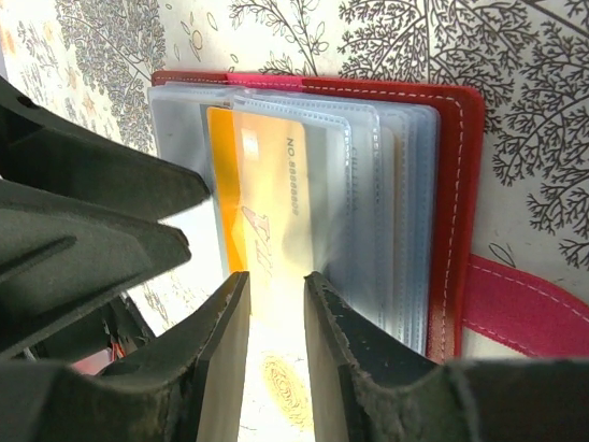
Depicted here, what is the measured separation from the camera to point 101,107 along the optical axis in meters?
0.294

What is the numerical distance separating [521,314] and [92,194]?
0.518 ft

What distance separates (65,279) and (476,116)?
0.434 ft

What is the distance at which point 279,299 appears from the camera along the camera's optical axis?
17.6cm

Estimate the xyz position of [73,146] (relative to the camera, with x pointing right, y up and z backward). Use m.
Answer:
(-0.085, 0.029, -0.176)

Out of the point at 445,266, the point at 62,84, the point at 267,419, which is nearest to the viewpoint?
the point at 445,266

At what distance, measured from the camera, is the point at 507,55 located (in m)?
0.098

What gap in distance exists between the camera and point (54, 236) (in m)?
0.142

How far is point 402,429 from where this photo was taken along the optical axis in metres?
0.045

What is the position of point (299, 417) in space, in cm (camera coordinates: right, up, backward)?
(0.2, -9.2, -21.7)

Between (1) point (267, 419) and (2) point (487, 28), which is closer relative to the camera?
(2) point (487, 28)

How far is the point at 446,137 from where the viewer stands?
0.360 ft

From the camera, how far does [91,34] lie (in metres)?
0.269

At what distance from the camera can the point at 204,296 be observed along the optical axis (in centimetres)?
25.9

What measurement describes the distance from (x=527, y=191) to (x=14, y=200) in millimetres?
137

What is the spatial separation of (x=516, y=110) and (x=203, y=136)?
0.114 meters

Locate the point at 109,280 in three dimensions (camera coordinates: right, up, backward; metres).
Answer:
(-0.062, -0.020, -0.152)

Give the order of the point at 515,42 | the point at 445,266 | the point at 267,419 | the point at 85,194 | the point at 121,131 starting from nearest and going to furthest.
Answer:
1. the point at 515,42
2. the point at 445,266
3. the point at 85,194
4. the point at 267,419
5. the point at 121,131

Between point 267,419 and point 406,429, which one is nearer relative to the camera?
point 406,429

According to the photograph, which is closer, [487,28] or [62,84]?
[487,28]

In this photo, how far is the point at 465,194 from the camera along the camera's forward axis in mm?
111

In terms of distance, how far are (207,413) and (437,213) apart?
0.246 ft

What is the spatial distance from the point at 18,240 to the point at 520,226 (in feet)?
0.467
